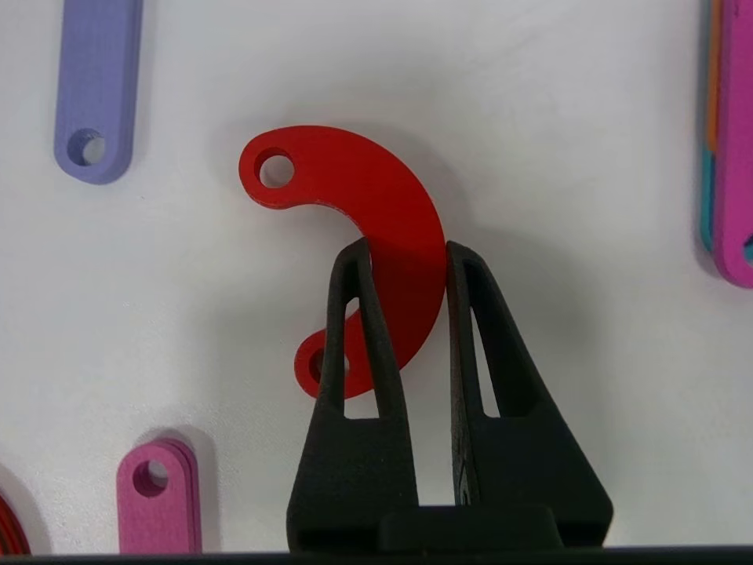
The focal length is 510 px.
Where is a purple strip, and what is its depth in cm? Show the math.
Location: (96, 87)
Endpoints: (58, 88), (137, 93)
Apparent span = sqrt((137 - 58)**2 + (93 - 88)**2) = 79 px
Physical span ~ 2.0 cm
Depth = focal length * physical span / apparent span = 510 * 2.0 / 79 = 12.9 cm
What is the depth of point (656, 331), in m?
0.129
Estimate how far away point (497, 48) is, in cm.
13.6
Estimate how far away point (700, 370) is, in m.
0.128
